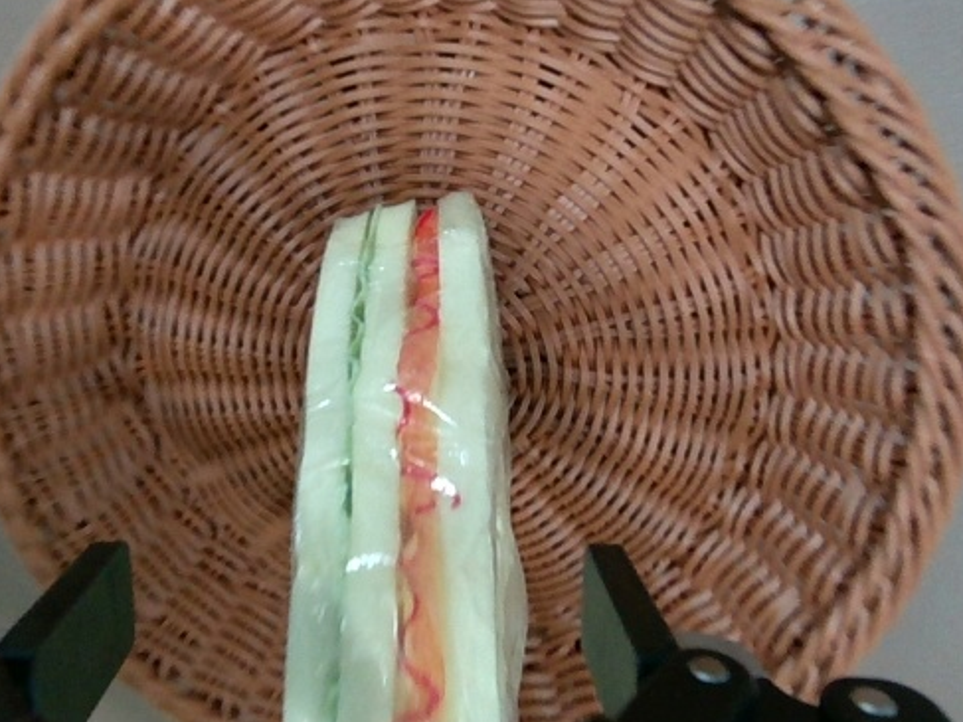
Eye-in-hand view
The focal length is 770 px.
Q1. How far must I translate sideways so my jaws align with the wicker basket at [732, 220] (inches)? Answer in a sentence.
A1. The lateral move that lines the hand up with the wicker basket at [732, 220] is 4.3 inches right.

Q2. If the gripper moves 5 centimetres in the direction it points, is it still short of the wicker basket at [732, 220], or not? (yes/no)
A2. Yes

